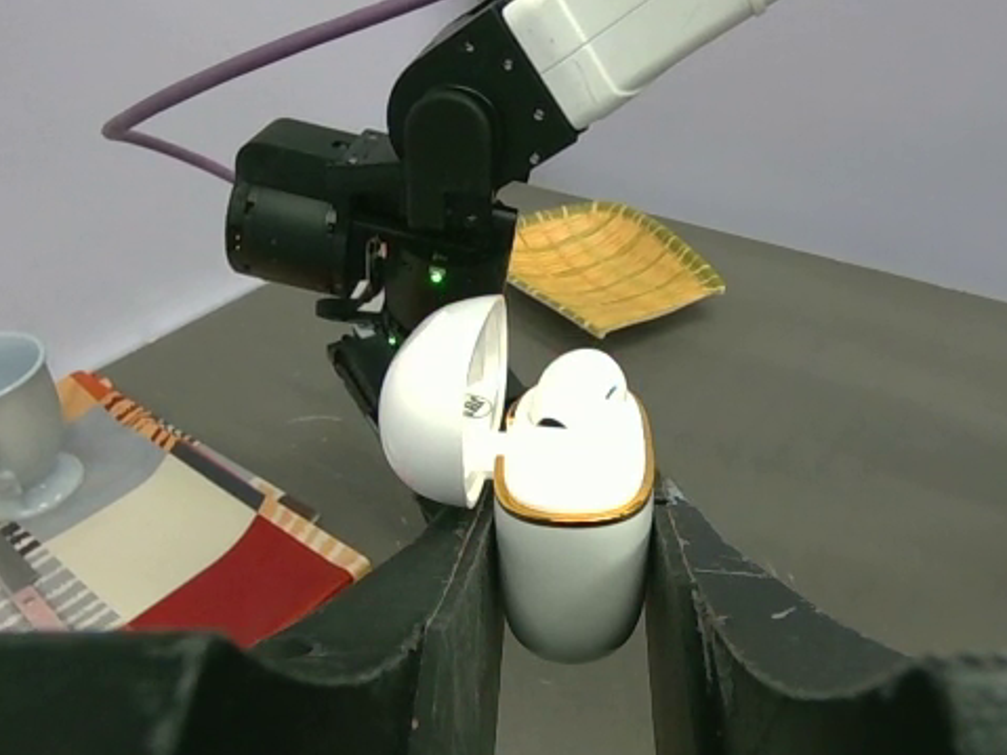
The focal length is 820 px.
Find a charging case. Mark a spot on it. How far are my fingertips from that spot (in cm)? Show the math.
Where the fingertips would meet: at (575, 494), depth ≈ 14.9 cm
Charging case: at (566, 459), depth ≈ 11.2 cm
Ahead = object depth − fingertip depth = 11.2 − 14.9 = -3.7 cm
Right of the fingertips ≈ -0.1 cm
Down from the fingertips ≈ -0.9 cm
Distance = √(ahead² + right² + down²) = √((-3.7)² + (-0.1)² + (-0.9)²) = 3.8 cm
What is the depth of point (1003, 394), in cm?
59.5
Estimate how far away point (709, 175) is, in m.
0.872
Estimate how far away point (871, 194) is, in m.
0.783
